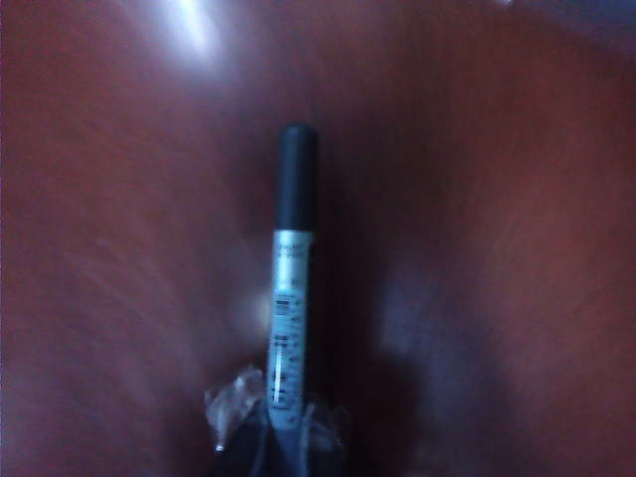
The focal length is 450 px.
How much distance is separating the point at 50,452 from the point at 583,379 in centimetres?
15.6

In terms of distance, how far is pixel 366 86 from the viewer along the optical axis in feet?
0.413

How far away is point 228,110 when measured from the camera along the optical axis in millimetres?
128

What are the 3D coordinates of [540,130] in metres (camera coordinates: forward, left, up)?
(0.125, -0.059, 0.030)

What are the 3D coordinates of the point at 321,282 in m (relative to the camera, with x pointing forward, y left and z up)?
(0.130, 0.001, -0.012)

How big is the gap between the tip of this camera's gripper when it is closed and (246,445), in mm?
20

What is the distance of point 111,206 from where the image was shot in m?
0.131

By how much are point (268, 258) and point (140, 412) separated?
5.9cm

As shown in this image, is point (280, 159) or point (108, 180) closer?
point (280, 159)

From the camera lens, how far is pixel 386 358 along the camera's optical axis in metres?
0.131

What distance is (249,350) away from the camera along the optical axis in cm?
13.2

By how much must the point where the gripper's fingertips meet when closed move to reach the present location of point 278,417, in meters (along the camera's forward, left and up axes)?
(-0.014, -0.001, 0.005)

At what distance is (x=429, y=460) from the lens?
0.130m

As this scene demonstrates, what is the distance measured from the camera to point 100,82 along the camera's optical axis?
12.9 centimetres

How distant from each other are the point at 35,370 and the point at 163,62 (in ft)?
0.320

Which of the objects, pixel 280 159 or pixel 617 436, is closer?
pixel 280 159

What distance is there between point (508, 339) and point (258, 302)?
0.072m

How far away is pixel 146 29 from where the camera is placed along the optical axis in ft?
0.416

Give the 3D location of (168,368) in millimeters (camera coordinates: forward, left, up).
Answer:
(132, 46, -37)

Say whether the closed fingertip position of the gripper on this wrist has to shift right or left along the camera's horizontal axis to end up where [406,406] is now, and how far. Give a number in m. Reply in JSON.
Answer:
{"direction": "right", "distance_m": 0.034}

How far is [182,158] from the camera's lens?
0.129m

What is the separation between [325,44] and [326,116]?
2.0 centimetres
